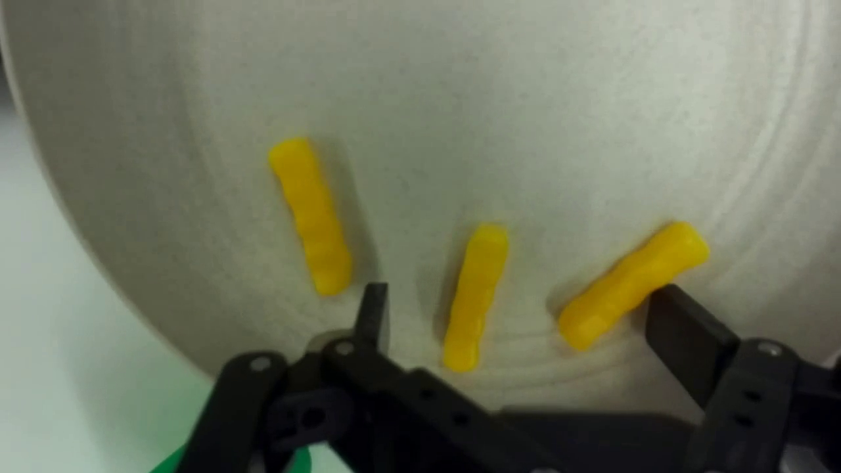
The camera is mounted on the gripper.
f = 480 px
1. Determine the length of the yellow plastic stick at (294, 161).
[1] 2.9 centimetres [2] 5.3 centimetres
2
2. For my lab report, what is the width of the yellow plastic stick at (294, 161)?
1.4 centimetres.
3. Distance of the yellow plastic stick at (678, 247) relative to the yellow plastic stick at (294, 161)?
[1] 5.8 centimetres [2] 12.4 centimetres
2
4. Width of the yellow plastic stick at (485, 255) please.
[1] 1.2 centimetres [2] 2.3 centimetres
1
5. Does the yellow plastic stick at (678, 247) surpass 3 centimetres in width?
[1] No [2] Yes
1
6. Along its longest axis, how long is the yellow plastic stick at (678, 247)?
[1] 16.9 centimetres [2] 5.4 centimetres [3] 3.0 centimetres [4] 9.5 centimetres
2
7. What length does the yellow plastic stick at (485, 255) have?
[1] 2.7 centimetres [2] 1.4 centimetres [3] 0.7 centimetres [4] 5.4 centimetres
4
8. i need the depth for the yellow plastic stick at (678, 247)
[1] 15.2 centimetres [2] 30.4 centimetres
1
